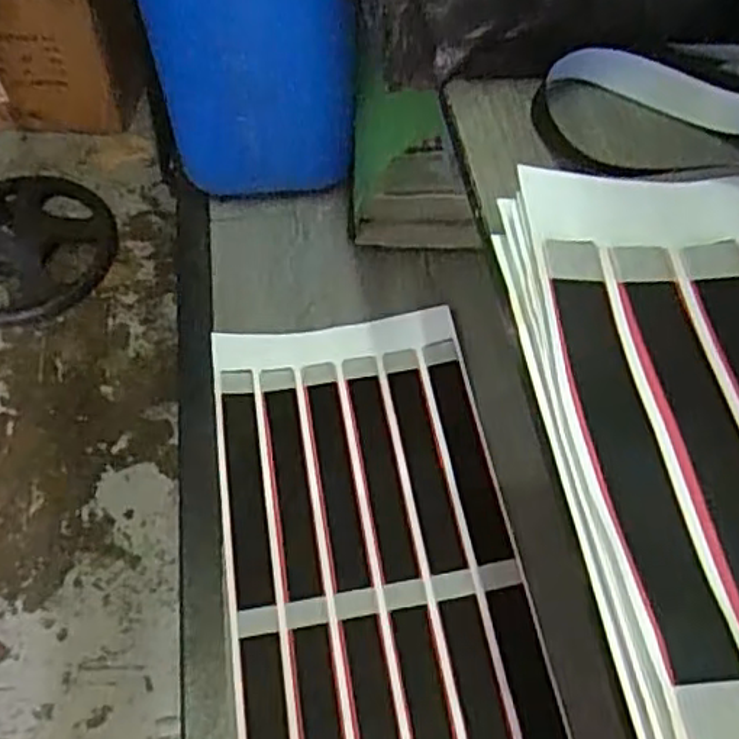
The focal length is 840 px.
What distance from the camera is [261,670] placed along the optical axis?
0.588 meters

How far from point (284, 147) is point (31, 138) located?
4.971 feet

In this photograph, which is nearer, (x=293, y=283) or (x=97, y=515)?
(x=293, y=283)

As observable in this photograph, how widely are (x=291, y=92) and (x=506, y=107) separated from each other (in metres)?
0.304

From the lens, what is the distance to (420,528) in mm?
637

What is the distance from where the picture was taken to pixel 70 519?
1496 mm

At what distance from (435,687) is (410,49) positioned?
0.415m

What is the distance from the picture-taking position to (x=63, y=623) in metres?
1.404

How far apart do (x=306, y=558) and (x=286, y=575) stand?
2.1cm

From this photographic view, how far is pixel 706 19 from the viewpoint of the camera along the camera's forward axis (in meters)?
0.450

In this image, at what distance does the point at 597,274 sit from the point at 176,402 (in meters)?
1.347

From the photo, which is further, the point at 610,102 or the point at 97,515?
the point at 97,515

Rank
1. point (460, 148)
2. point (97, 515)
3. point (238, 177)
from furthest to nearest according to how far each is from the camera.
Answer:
point (97, 515) > point (238, 177) > point (460, 148)

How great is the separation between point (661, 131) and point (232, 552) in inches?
16.40

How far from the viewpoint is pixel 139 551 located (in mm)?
1460

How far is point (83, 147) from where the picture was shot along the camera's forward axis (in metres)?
2.022

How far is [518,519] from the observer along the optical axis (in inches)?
24.76

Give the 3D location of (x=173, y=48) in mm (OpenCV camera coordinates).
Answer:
(-184, -301, 769)

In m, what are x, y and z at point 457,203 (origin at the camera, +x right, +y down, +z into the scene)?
(0.079, -0.149, 0.741)

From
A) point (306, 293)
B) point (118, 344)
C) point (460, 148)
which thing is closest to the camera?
point (460, 148)

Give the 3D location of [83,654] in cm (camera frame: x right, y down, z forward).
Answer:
(-45.5, 45.1, 137.9)

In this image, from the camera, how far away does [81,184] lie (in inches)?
77.96

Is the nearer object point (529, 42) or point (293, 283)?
point (529, 42)
